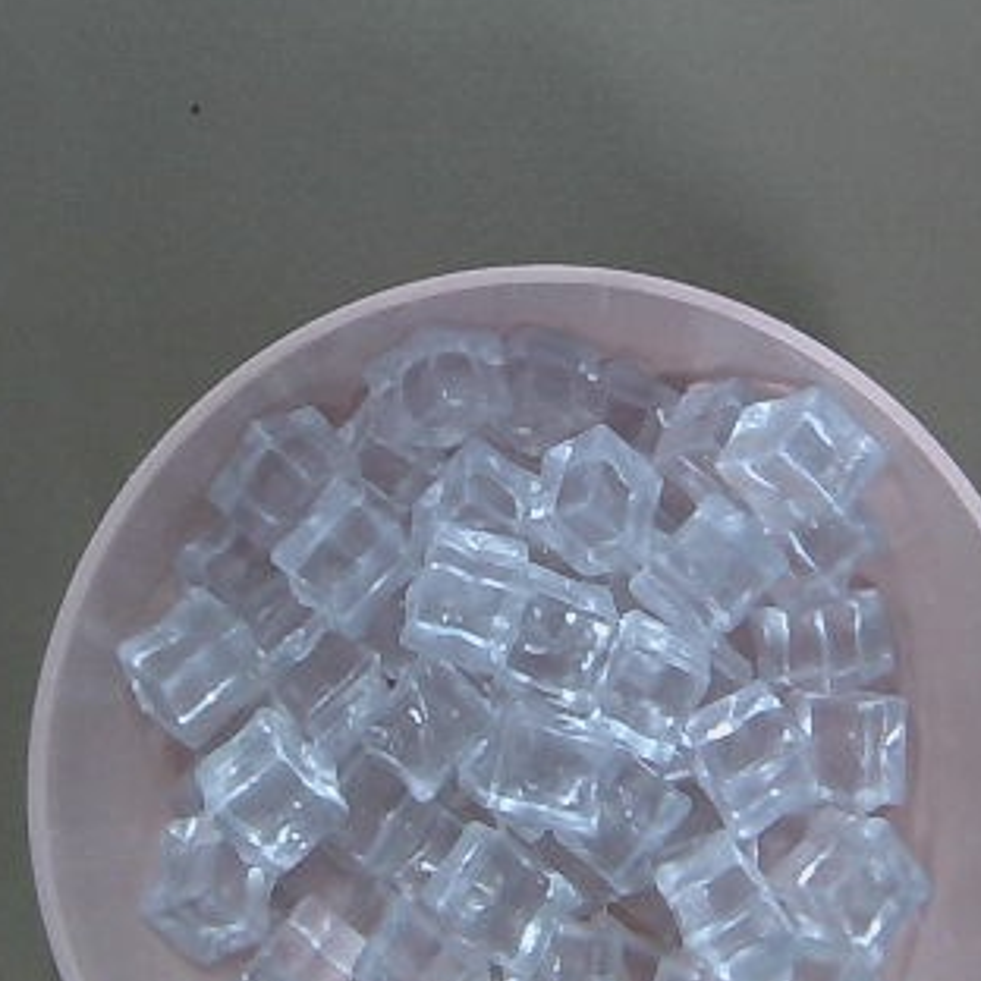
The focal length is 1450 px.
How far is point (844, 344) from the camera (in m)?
0.38
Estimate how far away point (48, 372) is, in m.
0.38
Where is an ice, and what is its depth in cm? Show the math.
Pixel: (193, 665)
Endpoints: (143, 710), (243, 623)
Apparent size = sqrt((243 - 143)^2 + (710 - 623)^2) = 133 px
True size: about 2.7 cm
Depth = focal length * true size / apparent size = 1450 * 2.7 / 133 = 29.4 cm
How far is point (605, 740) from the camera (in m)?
0.30
